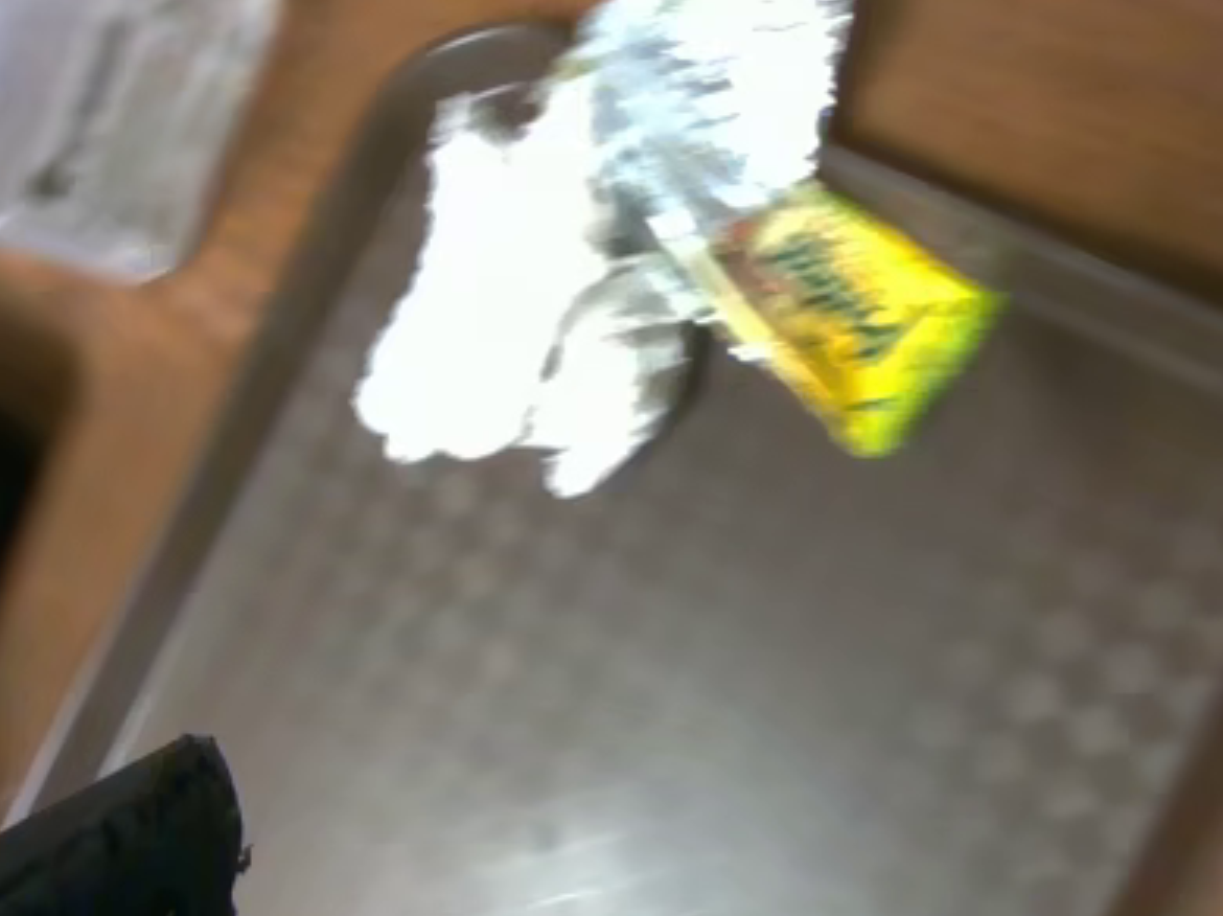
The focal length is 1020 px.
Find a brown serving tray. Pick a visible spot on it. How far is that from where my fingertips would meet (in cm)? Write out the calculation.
Where the fingertips would meet: pixel (716, 824), depth ≈ 9.5 cm
Brown serving tray: pixel (744, 738), depth ≈ 27.6 cm
Forward = object depth − fingertip depth = 27.6 − 9.5 = 18.1 cm
Right of the fingertips ≈ 0.7 cm
Down from the fingertips ≈ 4.3 cm
Straight-line distance = √(forward² + right² + down²) = √(18.1² + 0.7² + 4.3²) = 18.6 cm
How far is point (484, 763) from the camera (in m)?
0.292
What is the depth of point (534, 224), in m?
0.248
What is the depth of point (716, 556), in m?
0.283
